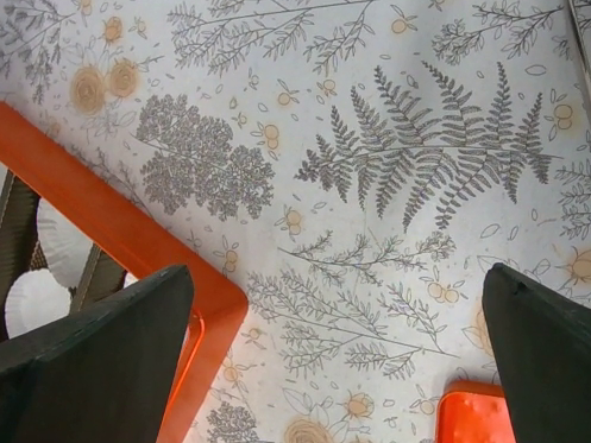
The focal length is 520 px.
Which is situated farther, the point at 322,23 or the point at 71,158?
the point at 71,158

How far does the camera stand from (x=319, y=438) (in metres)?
0.367

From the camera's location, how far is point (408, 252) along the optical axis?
0.315 metres

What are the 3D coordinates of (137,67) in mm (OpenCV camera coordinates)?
(-120, -119, 402)

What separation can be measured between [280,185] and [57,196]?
165 mm

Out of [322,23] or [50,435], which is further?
[322,23]

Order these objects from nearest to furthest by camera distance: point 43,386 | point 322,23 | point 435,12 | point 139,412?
point 43,386 < point 139,412 < point 435,12 < point 322,23

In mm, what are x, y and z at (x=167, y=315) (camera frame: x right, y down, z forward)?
(-32, 23, 132)

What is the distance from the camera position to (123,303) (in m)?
0.111

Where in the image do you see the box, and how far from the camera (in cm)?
(86, 215), 38.1 cm

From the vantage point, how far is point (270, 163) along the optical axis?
0.355m

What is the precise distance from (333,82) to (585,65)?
5.73 inches

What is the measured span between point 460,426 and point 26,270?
1.273 feet

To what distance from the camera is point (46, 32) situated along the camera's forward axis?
1.460 feet

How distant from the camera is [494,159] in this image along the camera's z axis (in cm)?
28.3

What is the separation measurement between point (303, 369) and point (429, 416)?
0.092 m

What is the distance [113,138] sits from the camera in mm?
424

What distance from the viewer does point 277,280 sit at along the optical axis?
36.5 centimetres
